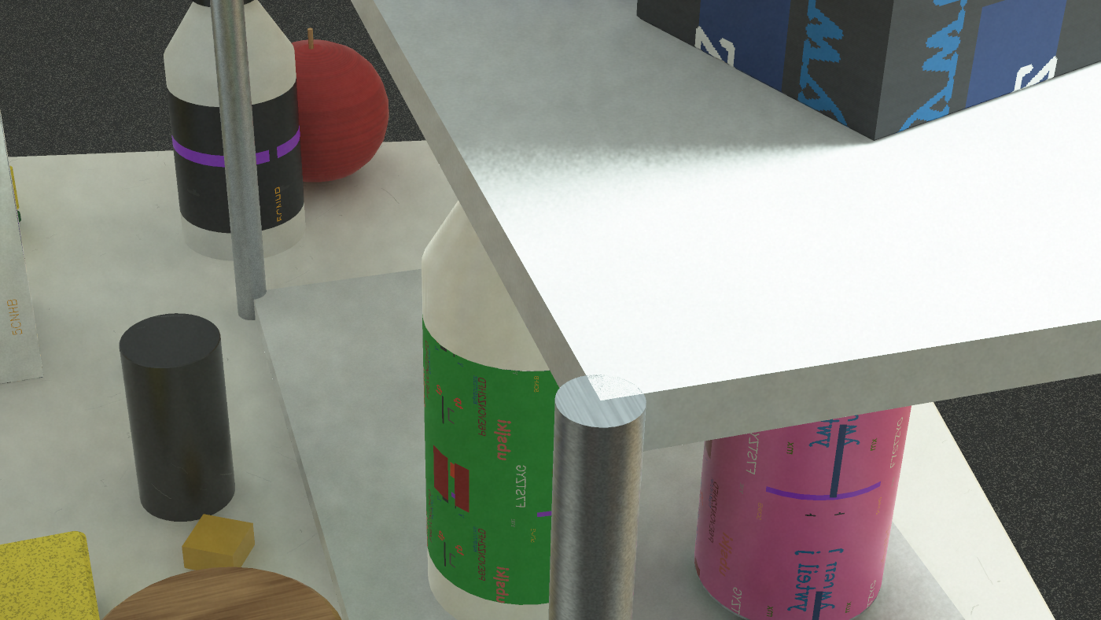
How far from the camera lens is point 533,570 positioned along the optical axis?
1.811ft

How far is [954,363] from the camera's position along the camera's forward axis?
26.3 centimetres

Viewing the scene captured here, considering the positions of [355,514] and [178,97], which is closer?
[355,514]

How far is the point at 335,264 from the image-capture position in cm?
79.2

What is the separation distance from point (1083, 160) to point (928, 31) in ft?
0.124

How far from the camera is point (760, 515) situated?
547mm

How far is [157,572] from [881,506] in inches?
10.17

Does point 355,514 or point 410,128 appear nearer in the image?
point 355,514

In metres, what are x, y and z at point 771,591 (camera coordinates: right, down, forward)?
(0.074, 0.094, 0.561)

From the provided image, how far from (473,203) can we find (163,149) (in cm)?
210.3

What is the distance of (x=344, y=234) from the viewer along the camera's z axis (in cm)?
81.6

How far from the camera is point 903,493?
0.656 meters

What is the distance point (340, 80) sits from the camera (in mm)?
822

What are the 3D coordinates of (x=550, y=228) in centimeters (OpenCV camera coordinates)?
(0.0, -1.4, 28.8)

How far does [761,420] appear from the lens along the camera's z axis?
25.7 centimetres

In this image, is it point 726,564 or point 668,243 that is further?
point 726,564

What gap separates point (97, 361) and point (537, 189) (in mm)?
464

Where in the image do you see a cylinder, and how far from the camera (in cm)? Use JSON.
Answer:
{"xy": [178, 415], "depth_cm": 60.6}
